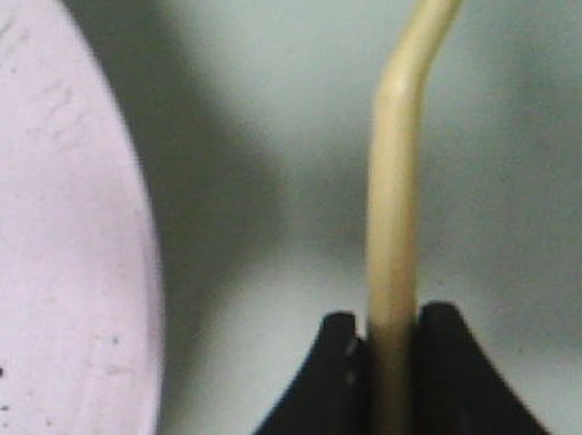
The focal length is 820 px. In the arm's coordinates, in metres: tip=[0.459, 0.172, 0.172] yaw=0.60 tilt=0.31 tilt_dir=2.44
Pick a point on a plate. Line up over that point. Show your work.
Plate: at (12, 309)
Going straight down, the gripper lands at: (407, 374)
Offset right in the image ≈ -0.082 m
Offset up in the image ≈ -0.001 m
Image right, in the arm's axes = (cos(yaw), sin(yaw)) = (cos(0.60), sin(0.60)) = (0.825, 0.565)
Image up, in the arm's axes = (-sin(yaw), cos(yaw)) = (-0.565, 0.825)
Move = offset right × image right + offset up × image up = -0.082 × (0.825, 0.565) + (-0.001) × (-0.565, 0.825) = (-0.067, -0.047) m
Target = tip + move = (0.459, 0.172) + (-0.067, -0.047) = (0.392, 0.125) m
Length of the move = √((-0.067)² + (-0.047)²) = 0.082 m
Lined up before moving (within 0.02 m)? 0.082 ≥ 0.02, so no
